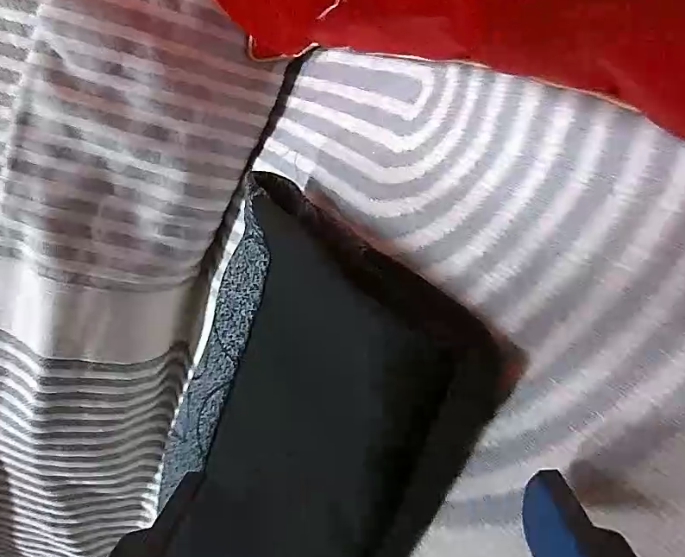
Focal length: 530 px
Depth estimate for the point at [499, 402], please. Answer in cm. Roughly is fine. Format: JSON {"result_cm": 15}
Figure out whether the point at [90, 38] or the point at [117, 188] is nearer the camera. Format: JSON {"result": "point at [90, 38]"}
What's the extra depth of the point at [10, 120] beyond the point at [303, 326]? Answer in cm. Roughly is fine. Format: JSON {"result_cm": 5}
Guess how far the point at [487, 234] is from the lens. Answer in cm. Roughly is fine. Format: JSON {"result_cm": 16}
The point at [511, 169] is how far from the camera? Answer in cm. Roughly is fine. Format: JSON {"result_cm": 16}
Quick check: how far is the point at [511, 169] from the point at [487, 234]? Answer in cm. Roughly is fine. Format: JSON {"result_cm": 2}
